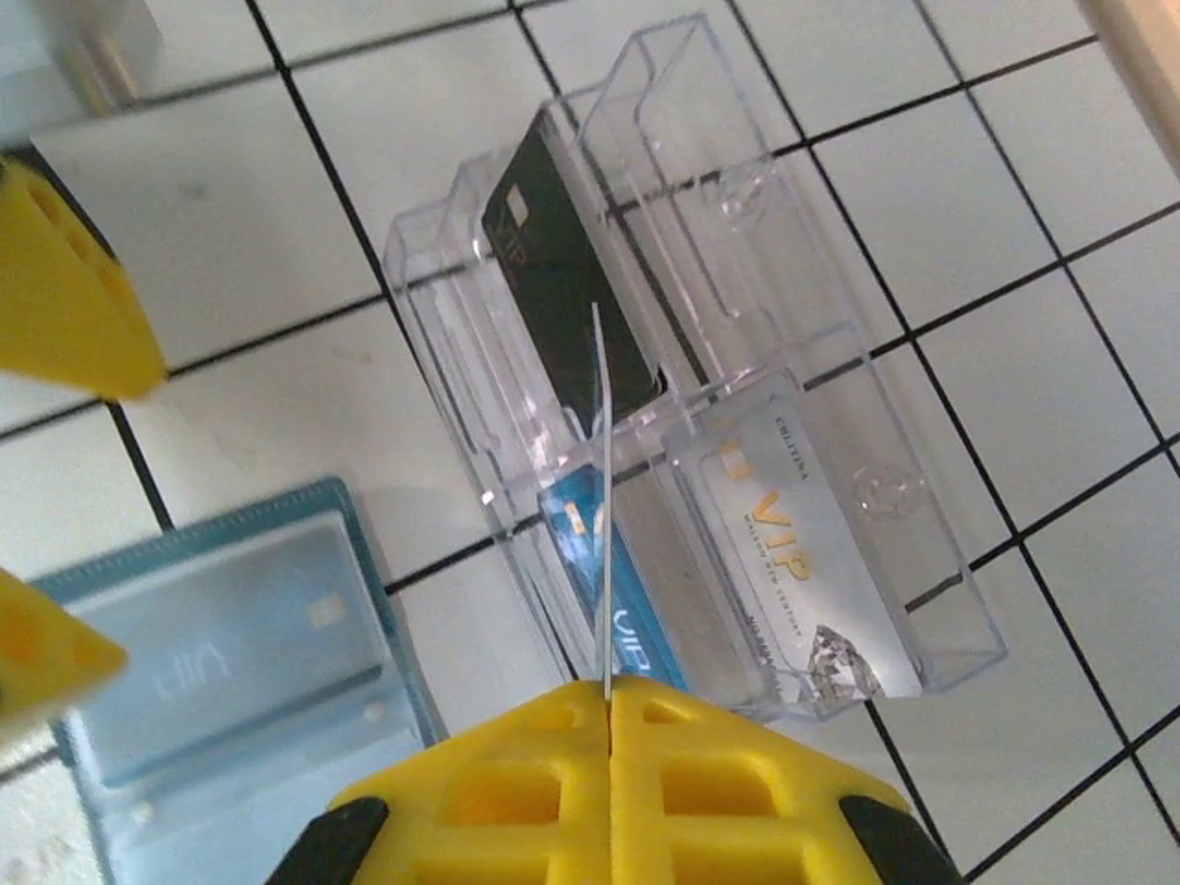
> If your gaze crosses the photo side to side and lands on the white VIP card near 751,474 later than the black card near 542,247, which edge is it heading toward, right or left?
right
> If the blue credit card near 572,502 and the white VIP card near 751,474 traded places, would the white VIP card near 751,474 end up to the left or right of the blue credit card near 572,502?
left
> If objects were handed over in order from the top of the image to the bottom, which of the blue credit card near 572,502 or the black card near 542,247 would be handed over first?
the black card
